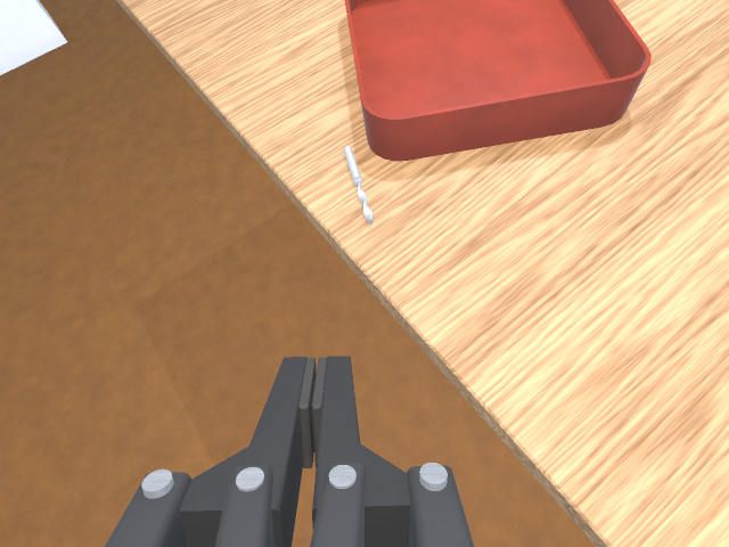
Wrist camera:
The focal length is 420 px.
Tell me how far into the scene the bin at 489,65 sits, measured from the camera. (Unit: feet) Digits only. 1.5
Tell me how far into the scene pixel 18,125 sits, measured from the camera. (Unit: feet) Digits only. 6.7
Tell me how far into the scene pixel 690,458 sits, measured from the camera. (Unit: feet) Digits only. 0.9
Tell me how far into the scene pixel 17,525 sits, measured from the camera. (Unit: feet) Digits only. 3.9
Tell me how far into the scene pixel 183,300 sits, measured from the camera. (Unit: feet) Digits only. 4.8
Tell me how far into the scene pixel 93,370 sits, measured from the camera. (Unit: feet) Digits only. 4.5
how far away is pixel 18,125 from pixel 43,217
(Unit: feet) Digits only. 2.2
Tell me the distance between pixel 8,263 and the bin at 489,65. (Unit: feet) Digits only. 6.3
